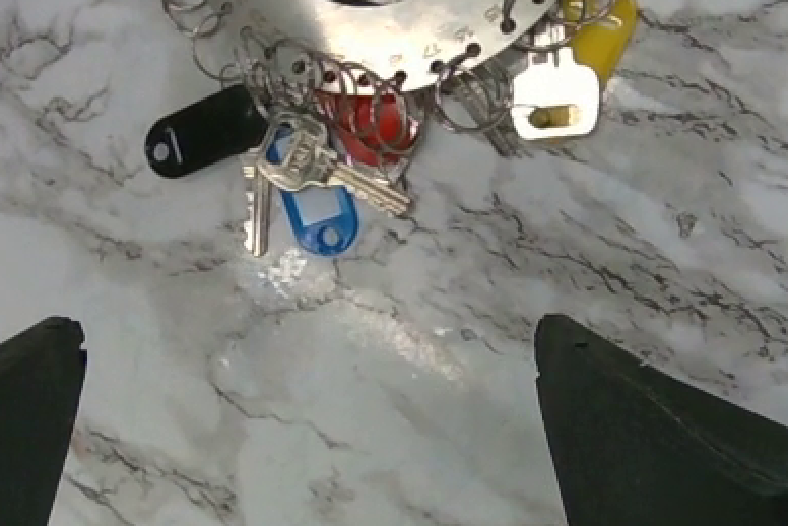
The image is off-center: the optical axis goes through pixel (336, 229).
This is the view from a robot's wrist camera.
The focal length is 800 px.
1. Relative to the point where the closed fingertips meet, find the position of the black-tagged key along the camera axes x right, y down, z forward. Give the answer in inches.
(-1.3, -2.2, 4.6)
